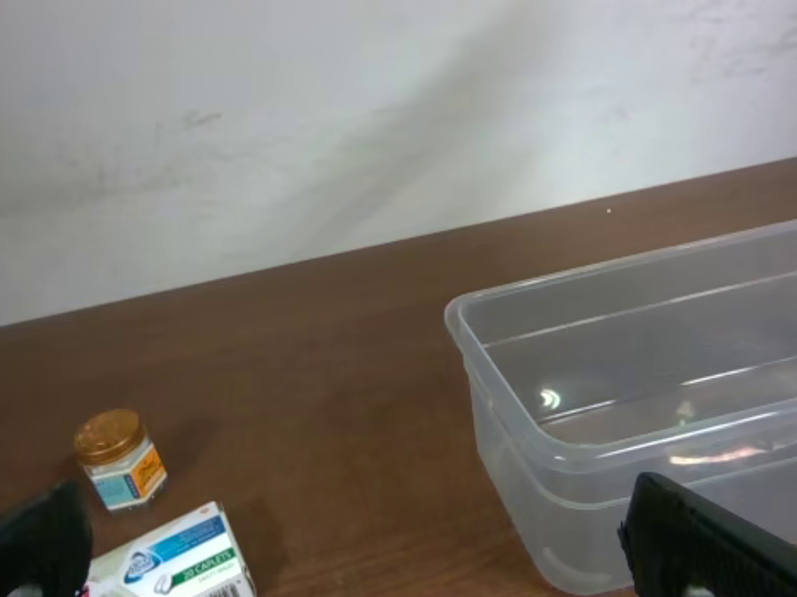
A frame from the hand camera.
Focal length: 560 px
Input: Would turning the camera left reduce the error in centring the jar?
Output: Yes.
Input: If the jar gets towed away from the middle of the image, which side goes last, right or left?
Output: Right.
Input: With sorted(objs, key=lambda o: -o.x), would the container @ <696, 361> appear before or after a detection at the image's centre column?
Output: Before.
